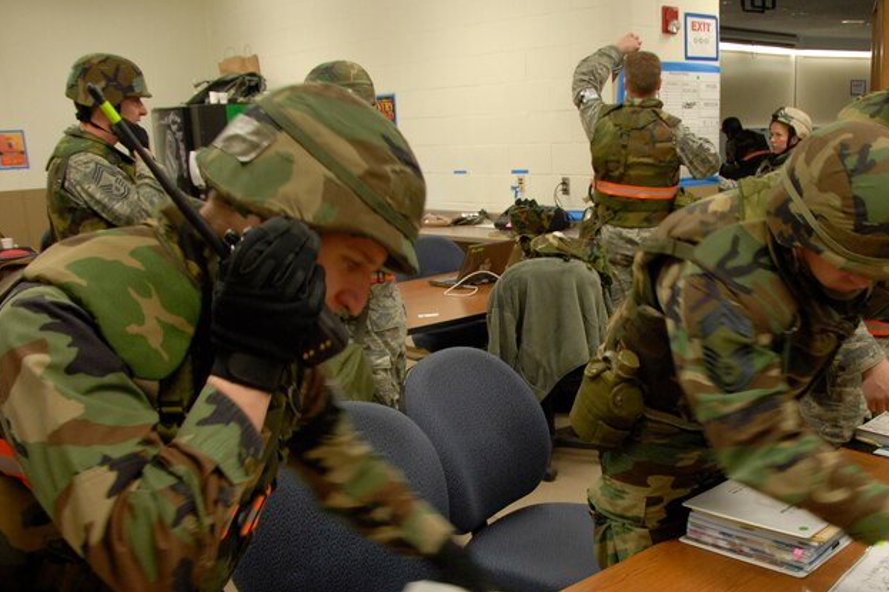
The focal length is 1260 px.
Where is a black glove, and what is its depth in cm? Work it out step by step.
Pixel: (267, 303)
Opposite edges: (243, 384), (291, 220)
Size in the image = √((291 − 243)² + (384 − 220)²) = 171 px
Real size ≈ 18.9 cm
Depth = focal length × real size ÷ size in the image = 1260 × 18.9 ÷ 171 = 139.3 cm
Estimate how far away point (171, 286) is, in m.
1.446
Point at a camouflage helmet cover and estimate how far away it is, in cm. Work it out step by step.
Pixel: (323, 166)
Opposite edges: (226, 129), (423, 206)
Size in the image = √((423 − 226)² + (206 − 129)²) = 212 px
Real size ≈ 24.6 cm
Depth = focal length × real size ÷ size in the image = 1260 × 24.6 ÷ 212 = 146.2 cm
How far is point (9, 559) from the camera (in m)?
1.445
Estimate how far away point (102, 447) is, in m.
1.328
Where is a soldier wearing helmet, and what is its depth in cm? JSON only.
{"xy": [776, 344], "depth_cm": 205.0}
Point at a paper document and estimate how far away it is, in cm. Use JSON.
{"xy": [874, 591], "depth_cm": 201.6}
